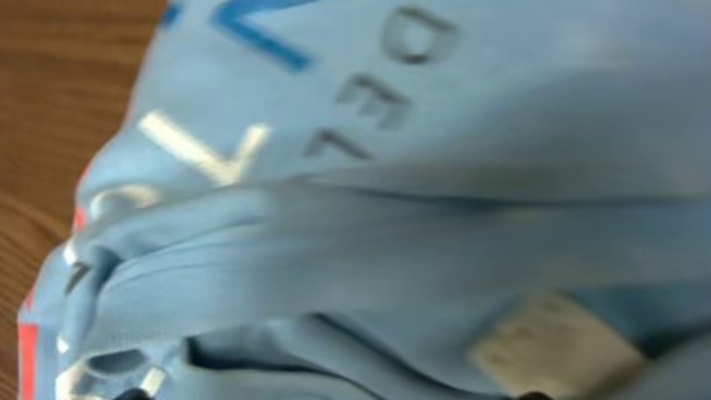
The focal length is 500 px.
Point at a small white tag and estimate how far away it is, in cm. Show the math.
Pixel: (553, 351)
Edges: (511, 316), (595, 391)
Span in pixels = sqrt((595 - 511)^2 + (391 - 316)^2) = 113 px
Real span ≈ 2.3 cm
Depth = focal length * real span / span in pixels = 500 * 2.3 / 113 = 10.2 cm
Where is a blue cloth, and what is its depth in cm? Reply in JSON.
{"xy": [431, 141], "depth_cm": 11.6}
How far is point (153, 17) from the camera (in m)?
0.198
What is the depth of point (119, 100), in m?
0.205
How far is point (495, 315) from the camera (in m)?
0.111
